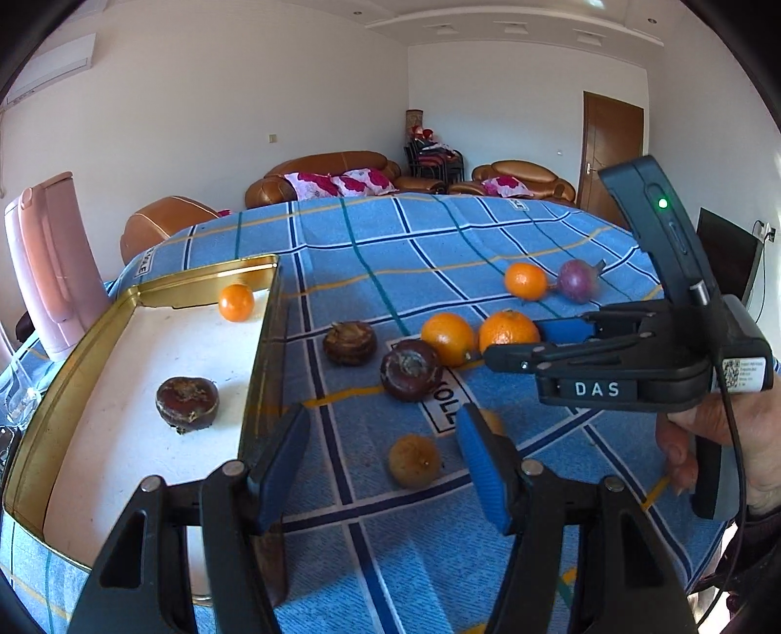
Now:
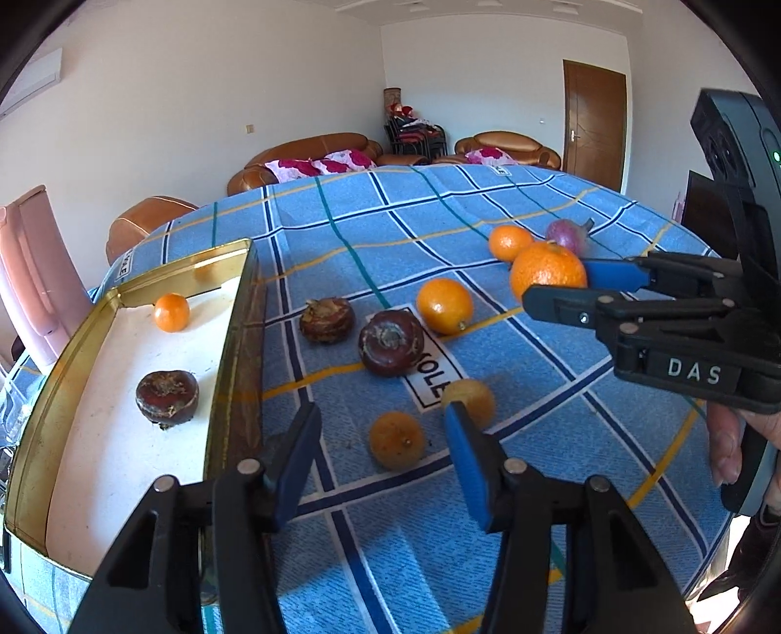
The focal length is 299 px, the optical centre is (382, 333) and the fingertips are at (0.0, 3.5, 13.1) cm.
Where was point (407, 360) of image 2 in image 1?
[426, 387]
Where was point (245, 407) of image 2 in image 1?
[269, 421]
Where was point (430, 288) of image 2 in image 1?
[438, 319]
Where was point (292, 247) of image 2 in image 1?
[315, 266]
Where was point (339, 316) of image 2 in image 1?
[363, 340]
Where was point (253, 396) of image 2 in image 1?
[275, 410]
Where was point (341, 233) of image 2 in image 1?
[363, 257]
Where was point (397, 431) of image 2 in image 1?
[416, 452]
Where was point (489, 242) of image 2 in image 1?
[505, 277]
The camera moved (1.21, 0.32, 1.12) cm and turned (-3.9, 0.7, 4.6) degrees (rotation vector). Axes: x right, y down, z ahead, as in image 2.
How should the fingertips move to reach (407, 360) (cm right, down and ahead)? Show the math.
In image 1: (426, 387)
Lens distortion: small
Without the rotation = (426, 387) rotated by (3.9, -0.7, -4.6) degrees = (425, 363)
Parallax in x = 425 - 407 = 18 px
Pixels from centre = 425 - 382 = 43 px
Depth = (focal length · move right - pixels from centre · move ahead) / parallax = (299 · 1.21 - 43 · 1.12) / 18 = (361.79 - 48.16) / 18 = 313.63 / 18 = 17.4 cm
Right of the camera = (x - centre x) · depth / focal length = (407 - 382) · 17.4 / 299 = 1.5 cm
Down from the camera = (y - centre y) · depth / focal length = (360 - 333) · 17.4 / 299 = 1.6 cm
From the fingertips = (right, down, depth) - fingertips = (1.5, 1.6, 17.4) - (0.0, 3.5, 13.1) = (1.5, -1.9, 4.3) cm
Would the fingertips close on that exact spot? no
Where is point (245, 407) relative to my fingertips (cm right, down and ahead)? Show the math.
In image 1: (269, 421)
Lens distortion: too large to triangulate
Depth by eye ≈ 14.0 cm
Right of the camera ≈ -7.1 cm
Down from the camera ≈ 3.9 cm
From the fingertips = (right, down, depth) - fingertips = (-7.1, 3.9, 14.0) - (0.0, 3.5, 13.1) = (-7.1, 0.4, 0.9) cm
Would the fingertips close on that exact spot? no
